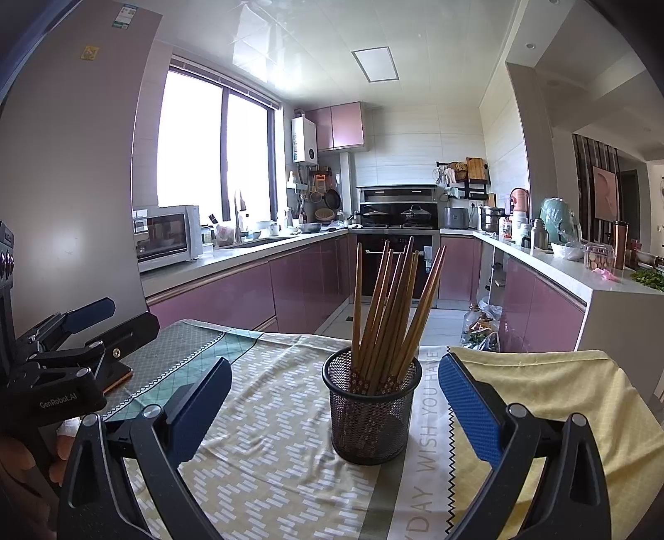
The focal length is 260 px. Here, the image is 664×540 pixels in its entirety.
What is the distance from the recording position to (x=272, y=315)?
4.468 ft

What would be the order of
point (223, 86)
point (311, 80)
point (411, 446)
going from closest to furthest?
point (411, 446), point (223, 86), point (311, 80)

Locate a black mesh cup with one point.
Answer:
[372,409]

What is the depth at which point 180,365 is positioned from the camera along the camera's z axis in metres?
0.381

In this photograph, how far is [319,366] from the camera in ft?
1.282

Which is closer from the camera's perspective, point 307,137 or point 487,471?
point 487,471

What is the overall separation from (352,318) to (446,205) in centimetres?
163.1

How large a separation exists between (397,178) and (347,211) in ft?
2.361

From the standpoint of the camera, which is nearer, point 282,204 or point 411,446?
point 411,446

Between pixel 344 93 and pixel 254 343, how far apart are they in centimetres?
273.6

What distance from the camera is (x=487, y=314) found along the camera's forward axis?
1459 millimetres

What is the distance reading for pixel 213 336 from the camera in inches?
19.47

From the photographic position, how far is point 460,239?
214.7cm

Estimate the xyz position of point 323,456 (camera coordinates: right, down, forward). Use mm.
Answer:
(-9, 173, 221)

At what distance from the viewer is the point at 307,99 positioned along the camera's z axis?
87.68 inches

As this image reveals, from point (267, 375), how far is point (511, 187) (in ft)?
7.510

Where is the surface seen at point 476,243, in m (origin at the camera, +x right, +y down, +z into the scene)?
(1.315, -0.409, 2.054)

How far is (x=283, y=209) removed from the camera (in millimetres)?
2466
